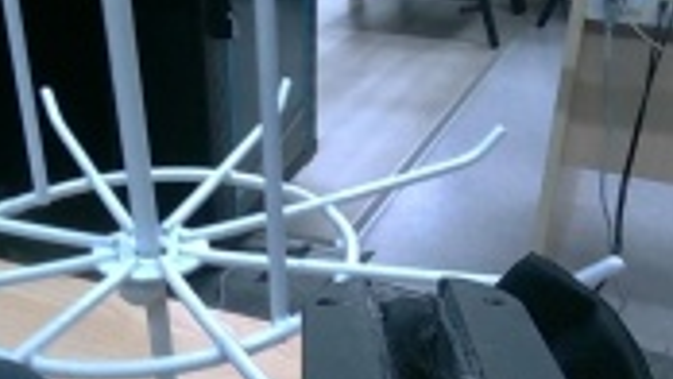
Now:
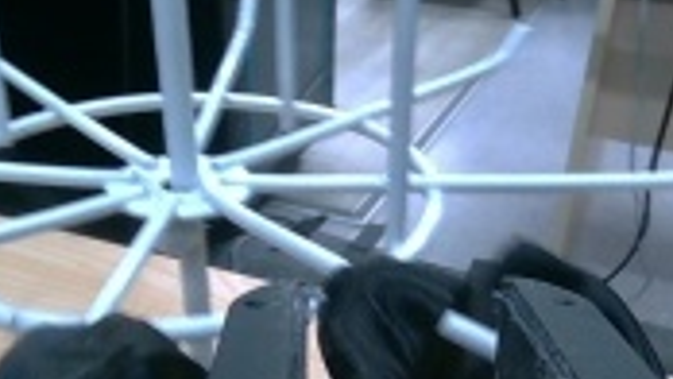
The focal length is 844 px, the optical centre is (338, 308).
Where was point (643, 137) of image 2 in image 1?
[613, 165]
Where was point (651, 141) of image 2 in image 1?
[620, 168]
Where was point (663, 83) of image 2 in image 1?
[629, 114]
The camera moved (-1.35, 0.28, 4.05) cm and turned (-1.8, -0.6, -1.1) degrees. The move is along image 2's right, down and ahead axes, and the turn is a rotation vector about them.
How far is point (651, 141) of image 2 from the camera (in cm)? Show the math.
In image 1: (620, 168)
Lens distortion: small
Corrected for the turn = (620, 168) rotated by (1.8, 0.6, 1.1) degrees = (634, 146)
Disparity in x = 634 - 651 = -17 px
Pixels from centre = 634 - 338 = 296 px
Depth = (focal length × move right - pixels from centre × move ahead) / disparity = (844 × (-1.35) - 296 × 4.05) / (-17) = (-1139.4 - 1198.8) / (-17) = -2338.2 / (-17) = 137.5 cm
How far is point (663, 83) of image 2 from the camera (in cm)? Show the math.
In image 1: (629, 114)
Lens distortion: small
Corrected for the turn = (629, 114) rotated by (1.8, 0.6, 1.1) degrees = (645, 91)
Disparity in x = 645 - 663 = -18 px
Pixels from centre = 645 - 338 = 307 px
Depth = (focal length × move right - pixels from centre × move ahead) / disparity = (844 × (-1.35) - 307 × 4.05) / (-18) = (-1139.4 - 1243.35) / (-18) = -2382.75 / (-18) = 132.4 cm
